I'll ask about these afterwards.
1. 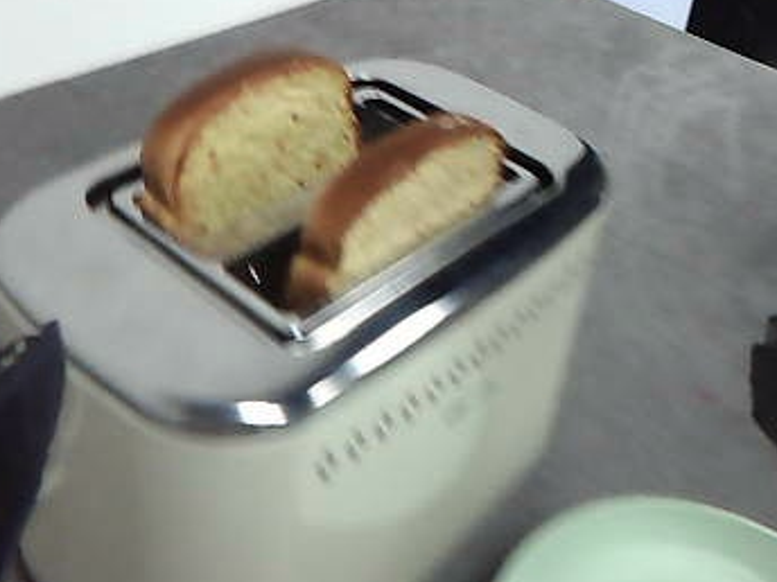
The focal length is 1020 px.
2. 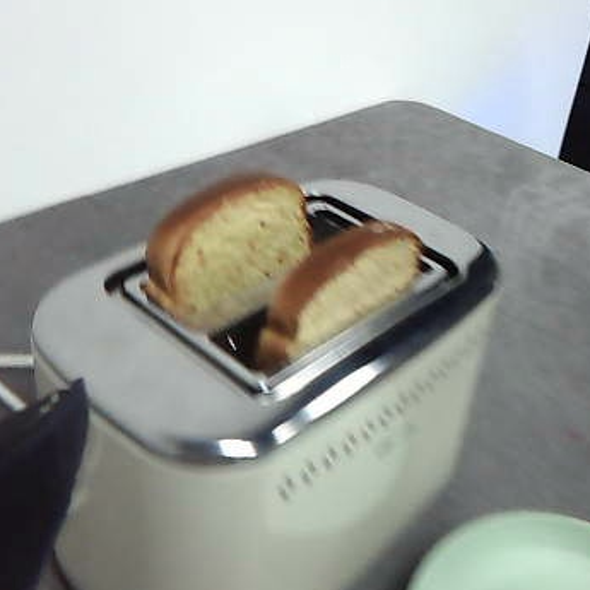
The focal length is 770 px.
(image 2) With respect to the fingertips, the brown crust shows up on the left side of the frame.
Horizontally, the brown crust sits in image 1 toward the left.
